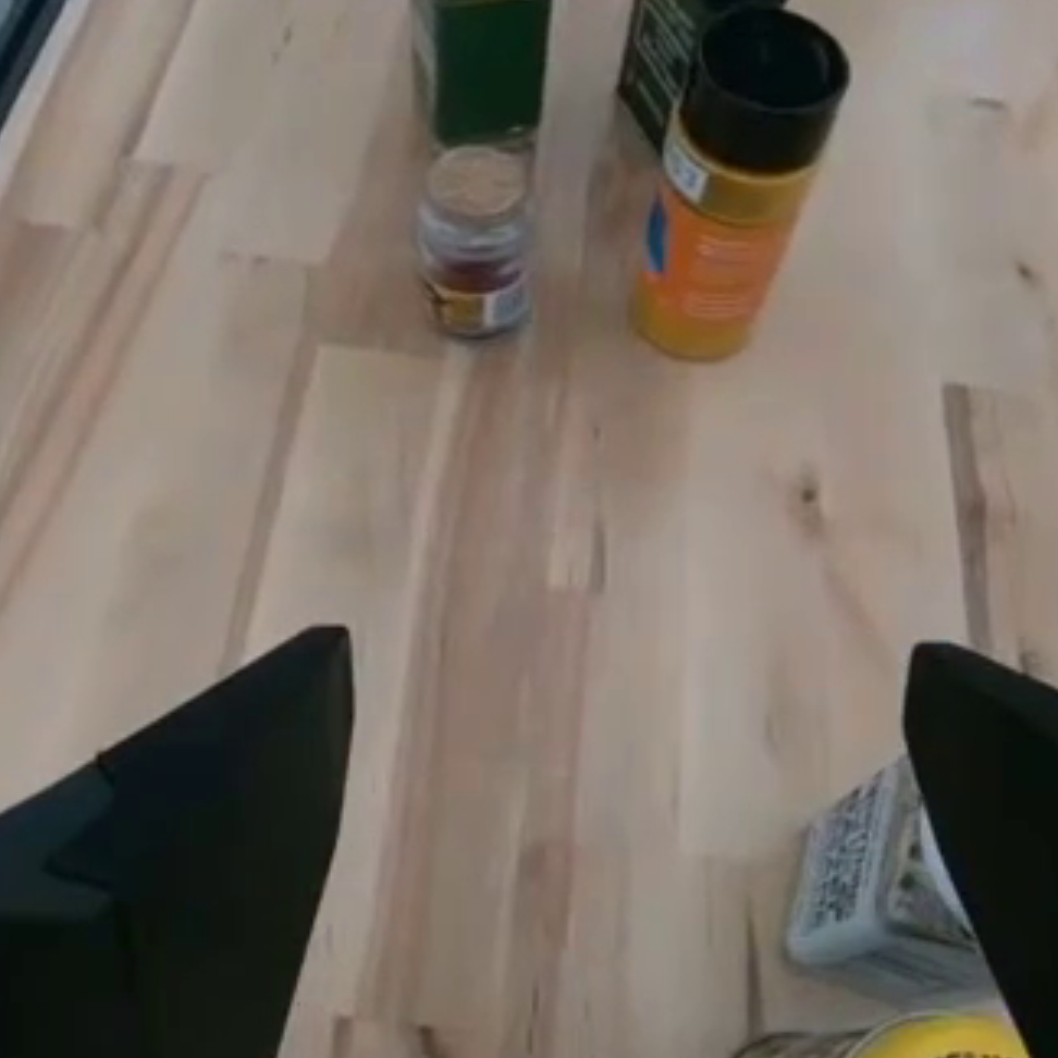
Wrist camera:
narrower than 0.018 metres, the jar @ x=478, y=181?
Answer: No.
How much does the jar @ x=478, y=181 measure along its longest side in m?
Answer: 0.063 metres.
How far away does the jar @ x=478, y=181 sit from the point where this was shot in m?
Answer: 0.333 metres.
